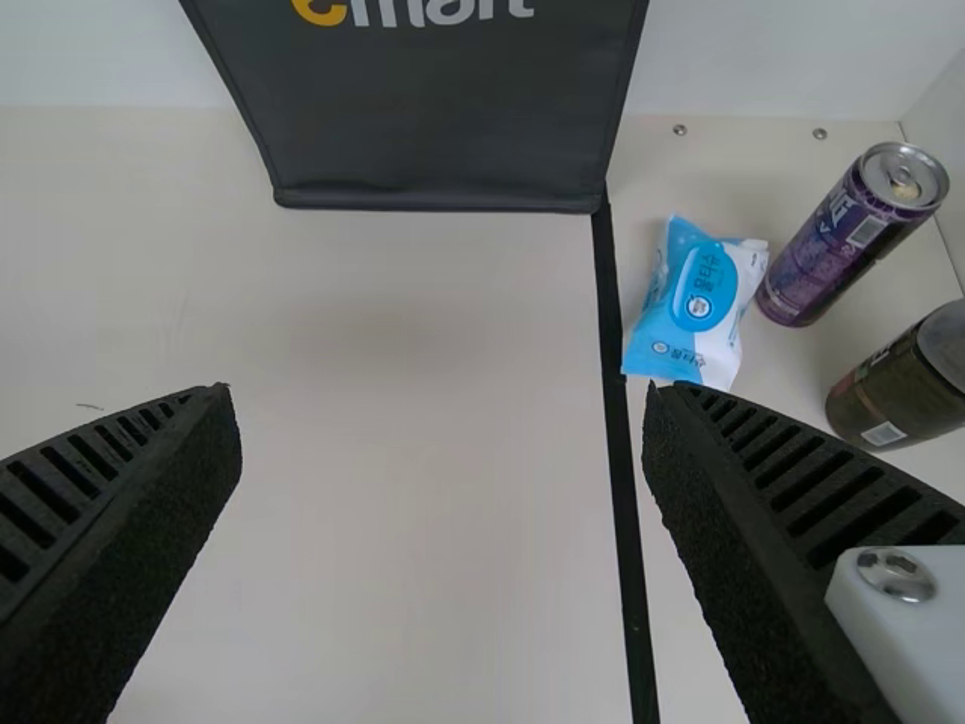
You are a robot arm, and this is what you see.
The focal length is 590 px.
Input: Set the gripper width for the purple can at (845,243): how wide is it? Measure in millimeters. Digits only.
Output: 55
